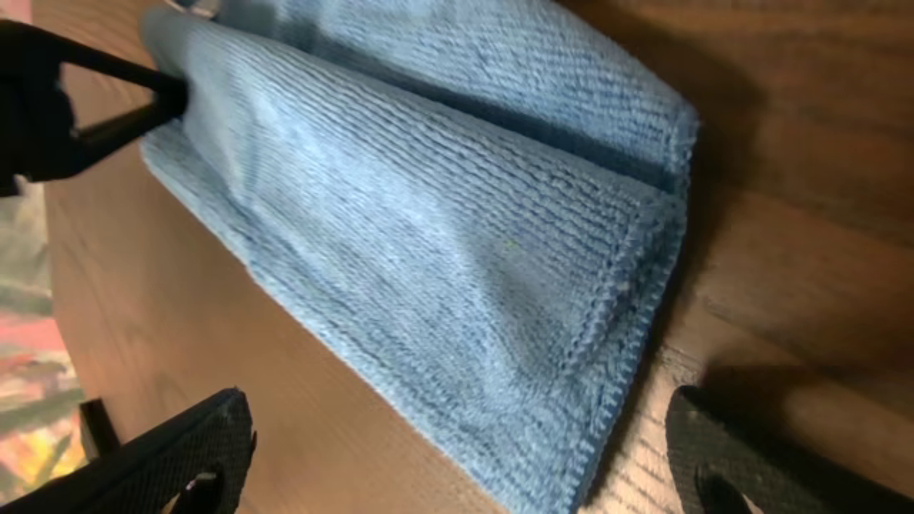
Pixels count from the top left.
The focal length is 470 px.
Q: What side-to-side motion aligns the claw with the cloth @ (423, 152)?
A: Left 0.3 in.
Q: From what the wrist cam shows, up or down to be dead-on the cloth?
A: Up.
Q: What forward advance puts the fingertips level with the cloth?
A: About 1.8 in.
